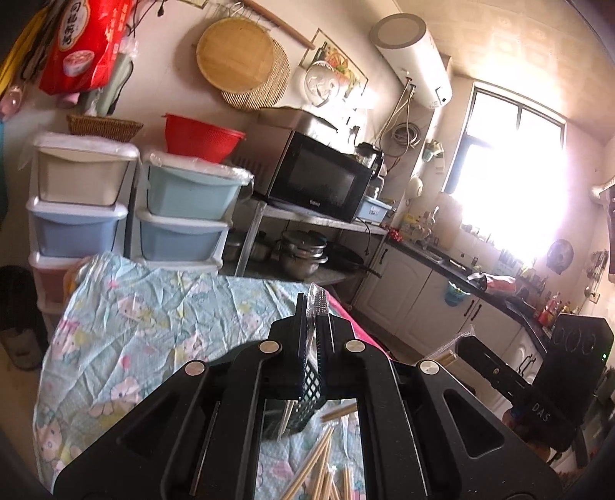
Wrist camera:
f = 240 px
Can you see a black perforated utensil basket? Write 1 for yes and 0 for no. 1
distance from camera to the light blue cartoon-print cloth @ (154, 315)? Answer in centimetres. 41
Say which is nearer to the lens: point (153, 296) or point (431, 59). point (153, 296)
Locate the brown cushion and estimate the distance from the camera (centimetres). No brown cushion in this image.
